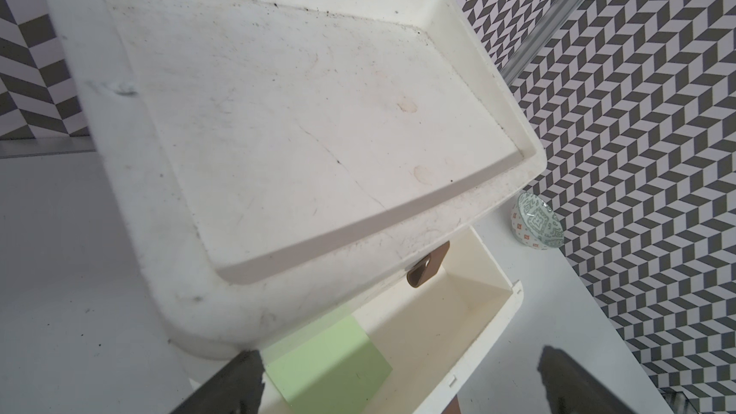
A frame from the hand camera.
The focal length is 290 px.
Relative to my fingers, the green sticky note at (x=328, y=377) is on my left.
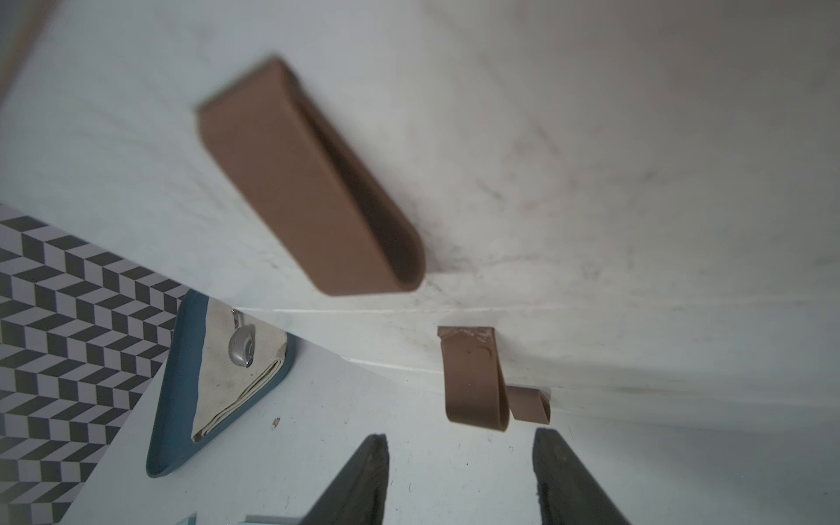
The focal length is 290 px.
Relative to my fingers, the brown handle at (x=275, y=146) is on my left.
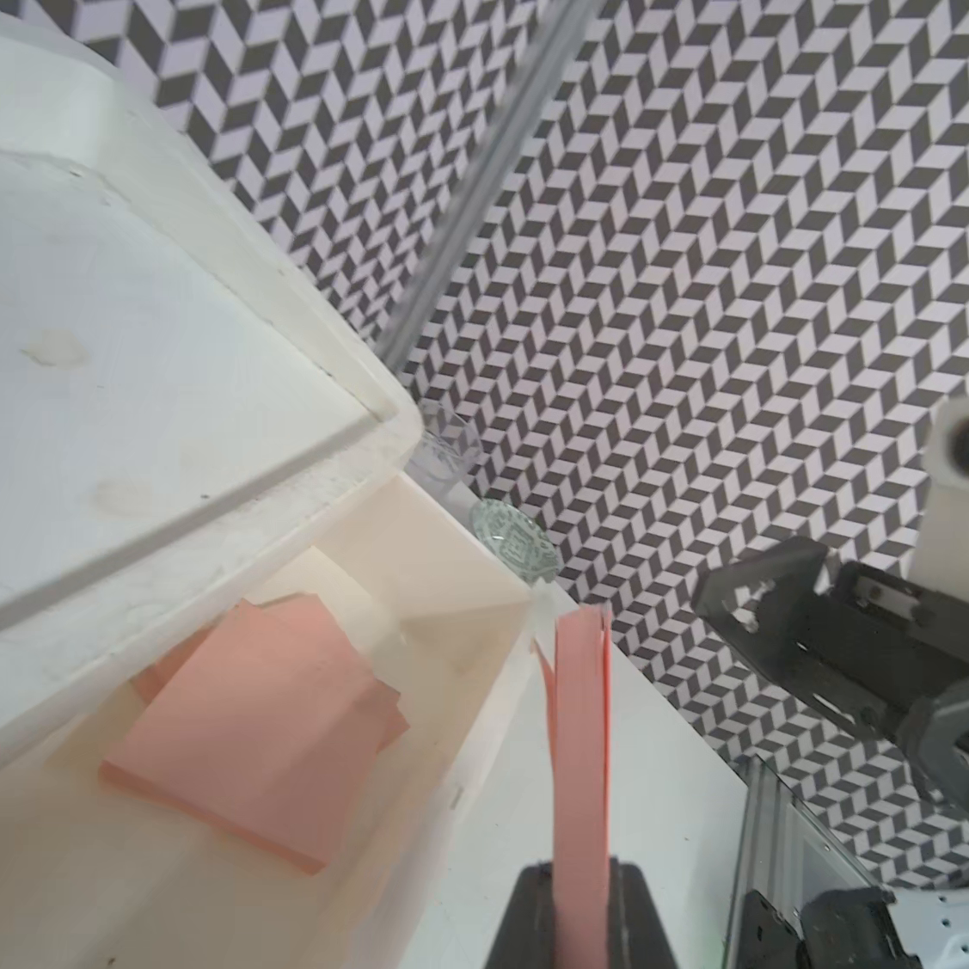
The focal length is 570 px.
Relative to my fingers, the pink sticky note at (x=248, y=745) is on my left.
